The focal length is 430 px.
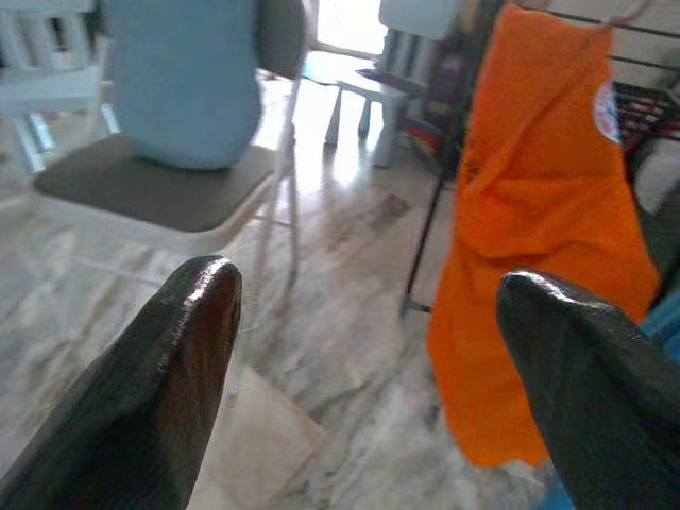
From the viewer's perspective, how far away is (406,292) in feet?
3.684

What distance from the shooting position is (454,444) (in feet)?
2.943

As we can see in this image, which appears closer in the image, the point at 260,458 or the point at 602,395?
the point at 602,395

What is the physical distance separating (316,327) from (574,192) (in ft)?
2.463

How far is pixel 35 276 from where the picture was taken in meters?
1.045

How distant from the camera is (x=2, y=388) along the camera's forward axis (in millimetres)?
843

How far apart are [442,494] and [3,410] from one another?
845 mm

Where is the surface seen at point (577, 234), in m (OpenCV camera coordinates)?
(0.226, -0.017, 0.421)

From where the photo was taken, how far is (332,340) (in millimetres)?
1050

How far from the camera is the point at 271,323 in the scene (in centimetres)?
106.1

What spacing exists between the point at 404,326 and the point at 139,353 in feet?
3.544

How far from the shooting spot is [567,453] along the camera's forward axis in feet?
0.249

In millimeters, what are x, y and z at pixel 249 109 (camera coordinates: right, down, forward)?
(-173, -255, 781)

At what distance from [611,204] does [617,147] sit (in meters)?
0.055

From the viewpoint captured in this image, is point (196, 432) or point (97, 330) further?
point (97, 330)

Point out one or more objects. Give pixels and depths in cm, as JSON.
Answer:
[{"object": "orange garment", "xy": [542, 234], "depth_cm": 45.1}]

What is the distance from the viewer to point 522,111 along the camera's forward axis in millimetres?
493
